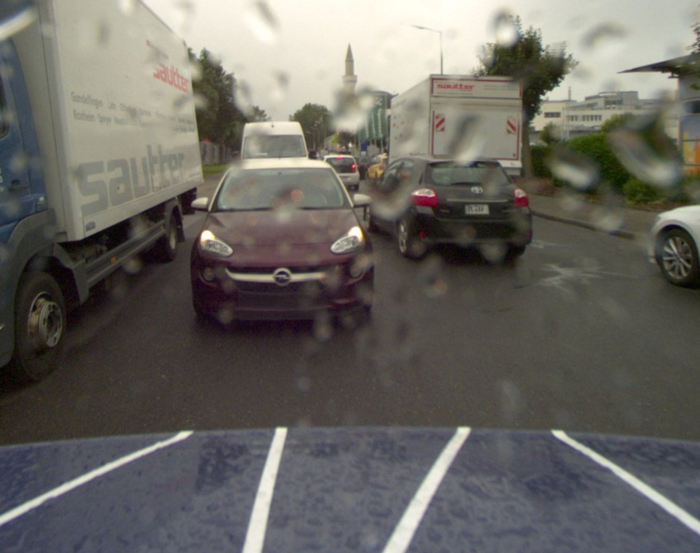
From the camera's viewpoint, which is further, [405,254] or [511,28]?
[511,28]

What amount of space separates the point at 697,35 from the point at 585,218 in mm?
5085

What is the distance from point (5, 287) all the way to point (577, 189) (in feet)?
59.1

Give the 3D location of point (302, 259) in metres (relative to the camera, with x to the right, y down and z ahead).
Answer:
(-0.41, -0.15, 4.60)

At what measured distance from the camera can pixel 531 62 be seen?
2310 cm

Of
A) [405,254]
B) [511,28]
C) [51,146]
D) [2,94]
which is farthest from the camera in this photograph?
[511,28]

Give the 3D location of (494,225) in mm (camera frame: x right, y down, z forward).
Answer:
(1807, -690, 7187)

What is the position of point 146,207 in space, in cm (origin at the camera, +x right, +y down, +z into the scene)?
(-240, -79, 609)

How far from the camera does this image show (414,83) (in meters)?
14.7

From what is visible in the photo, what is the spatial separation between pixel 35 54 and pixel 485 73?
2270cm

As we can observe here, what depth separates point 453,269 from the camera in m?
8.11

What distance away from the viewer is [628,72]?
23840 millimetres

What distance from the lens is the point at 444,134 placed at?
14843 millimetres

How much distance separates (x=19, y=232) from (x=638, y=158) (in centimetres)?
1758

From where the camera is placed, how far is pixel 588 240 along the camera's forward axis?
38.0ft

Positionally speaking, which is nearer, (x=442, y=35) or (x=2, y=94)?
(x=2, y=94)

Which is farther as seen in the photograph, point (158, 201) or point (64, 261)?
point (158, 201)

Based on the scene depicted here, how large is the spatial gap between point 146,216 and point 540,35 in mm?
22643

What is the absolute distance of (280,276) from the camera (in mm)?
4635

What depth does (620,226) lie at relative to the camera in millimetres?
12808

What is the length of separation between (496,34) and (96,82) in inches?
873

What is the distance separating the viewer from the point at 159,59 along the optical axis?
282 inches

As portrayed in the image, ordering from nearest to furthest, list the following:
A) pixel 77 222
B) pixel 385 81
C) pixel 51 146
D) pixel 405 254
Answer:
pixel 51 146 < pixel 77 222 < pixel 405 254 < pixel 385 81
